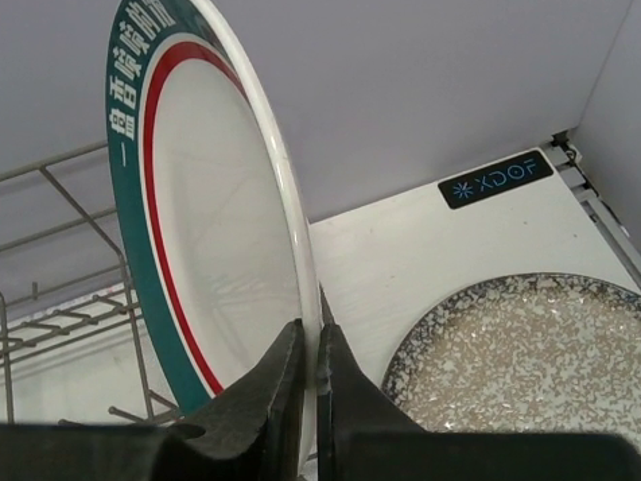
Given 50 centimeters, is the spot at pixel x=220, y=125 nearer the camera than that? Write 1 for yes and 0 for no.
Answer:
1
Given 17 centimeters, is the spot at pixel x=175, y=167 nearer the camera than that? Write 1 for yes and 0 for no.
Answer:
0
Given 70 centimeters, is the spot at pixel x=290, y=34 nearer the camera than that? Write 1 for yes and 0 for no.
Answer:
1
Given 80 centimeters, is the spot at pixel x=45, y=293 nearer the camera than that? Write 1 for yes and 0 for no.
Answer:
1
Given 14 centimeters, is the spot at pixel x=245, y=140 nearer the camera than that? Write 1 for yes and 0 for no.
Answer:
0
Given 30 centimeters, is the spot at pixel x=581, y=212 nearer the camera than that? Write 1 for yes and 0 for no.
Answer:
0
